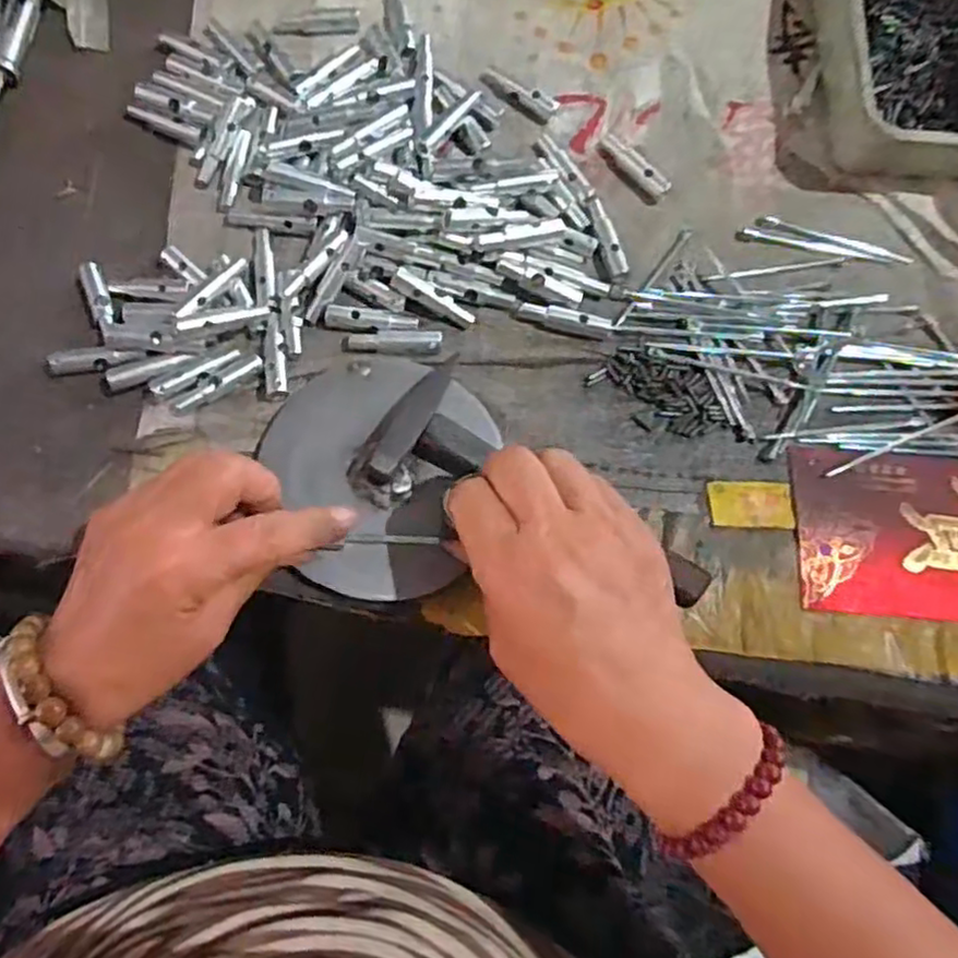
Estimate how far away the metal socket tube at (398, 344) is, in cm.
39.1
